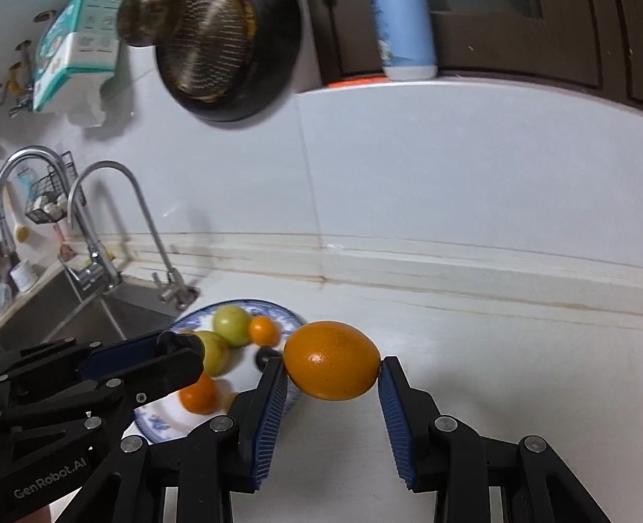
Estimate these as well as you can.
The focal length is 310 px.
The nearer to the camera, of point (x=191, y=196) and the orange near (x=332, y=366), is the orange near (x=332, y=366).
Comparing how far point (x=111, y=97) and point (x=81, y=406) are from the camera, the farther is point (x=111, y=97).
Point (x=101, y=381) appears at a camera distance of 10 cm.
